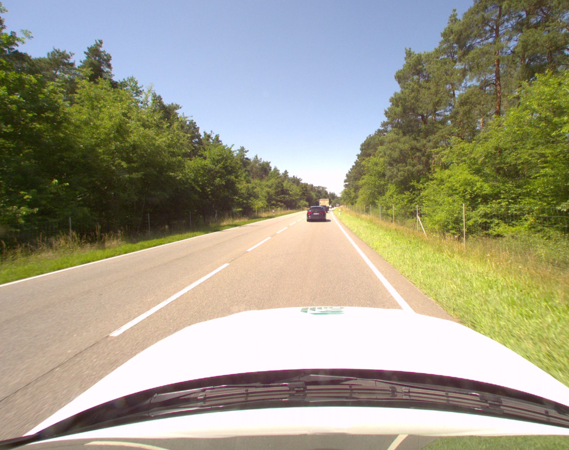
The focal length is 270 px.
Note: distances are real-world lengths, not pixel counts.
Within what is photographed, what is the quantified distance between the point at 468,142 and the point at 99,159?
2402cm

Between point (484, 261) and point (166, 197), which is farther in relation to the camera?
point (166, 197)

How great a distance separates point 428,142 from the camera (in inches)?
967

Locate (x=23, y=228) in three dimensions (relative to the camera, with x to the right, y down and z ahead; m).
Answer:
(-9.46, 0.08, 11.35)

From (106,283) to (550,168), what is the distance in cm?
1649

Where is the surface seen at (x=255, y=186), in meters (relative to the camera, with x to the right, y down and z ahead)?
(-6.77, -9.55, 69.12)

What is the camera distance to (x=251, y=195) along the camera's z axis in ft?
213

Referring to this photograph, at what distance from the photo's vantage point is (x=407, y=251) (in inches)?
309

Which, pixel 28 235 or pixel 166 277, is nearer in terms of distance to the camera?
pixel 166 277

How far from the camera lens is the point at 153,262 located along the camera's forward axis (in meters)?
8.30

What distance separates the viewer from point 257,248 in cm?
1000

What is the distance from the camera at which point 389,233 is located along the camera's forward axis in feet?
42.8

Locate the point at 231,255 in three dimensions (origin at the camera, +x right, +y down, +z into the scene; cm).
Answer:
(-158, 92, 878)

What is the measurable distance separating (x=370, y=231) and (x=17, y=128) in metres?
15.7

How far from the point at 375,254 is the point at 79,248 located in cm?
1093

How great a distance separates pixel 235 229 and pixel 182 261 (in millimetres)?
10556

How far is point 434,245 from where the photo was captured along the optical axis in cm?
865

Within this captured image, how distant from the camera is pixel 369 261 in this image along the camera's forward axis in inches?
276

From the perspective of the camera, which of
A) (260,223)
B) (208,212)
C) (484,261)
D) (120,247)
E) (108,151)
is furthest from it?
(208,212)

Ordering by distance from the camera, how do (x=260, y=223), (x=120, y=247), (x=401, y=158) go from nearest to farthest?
(x=120, y=247) < (x=260, y=223) < (x=401, y=158)

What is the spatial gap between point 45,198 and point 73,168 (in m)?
3.54

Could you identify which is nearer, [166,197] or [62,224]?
[62,224]

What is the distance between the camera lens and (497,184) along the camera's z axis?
13.5 m
